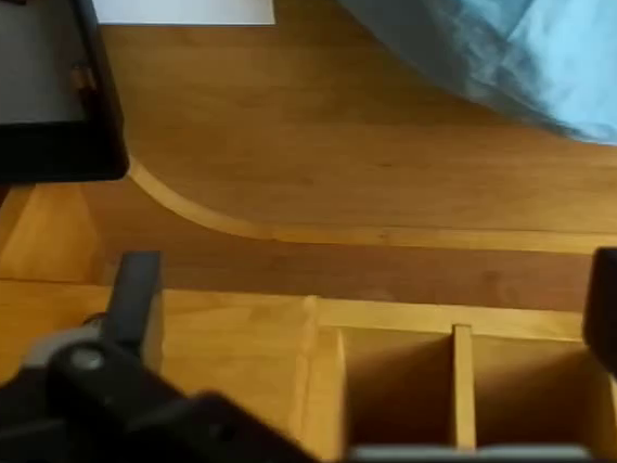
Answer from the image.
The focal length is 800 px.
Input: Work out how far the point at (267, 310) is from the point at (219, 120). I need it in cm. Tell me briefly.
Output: They're about 17.9 cm apart.
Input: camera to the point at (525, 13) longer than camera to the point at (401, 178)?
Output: No.
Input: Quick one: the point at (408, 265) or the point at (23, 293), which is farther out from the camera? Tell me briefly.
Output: The point at (408, 265) is the more distant one.
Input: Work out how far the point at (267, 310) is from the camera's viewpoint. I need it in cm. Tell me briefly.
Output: About 41.3 cm from the camera.
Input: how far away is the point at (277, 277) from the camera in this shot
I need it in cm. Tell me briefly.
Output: Roughly 63.0 cm.
